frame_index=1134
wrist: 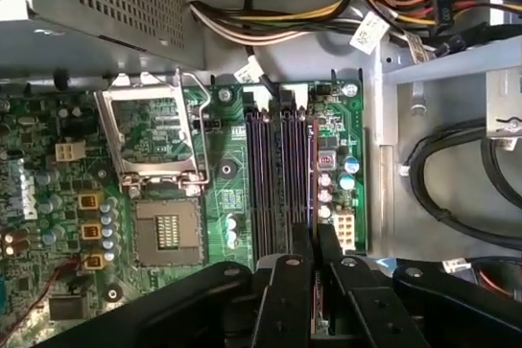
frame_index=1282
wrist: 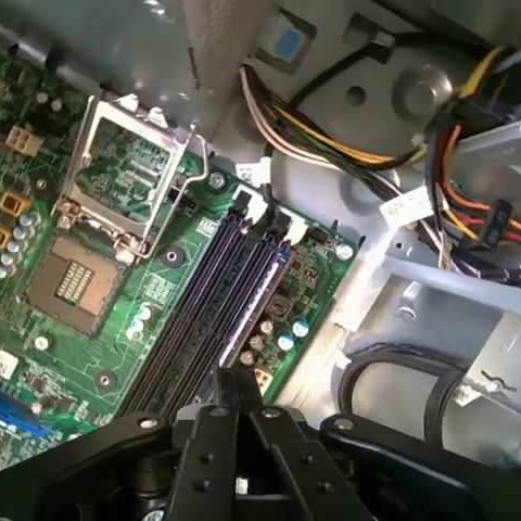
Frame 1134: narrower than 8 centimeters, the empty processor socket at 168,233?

Yes

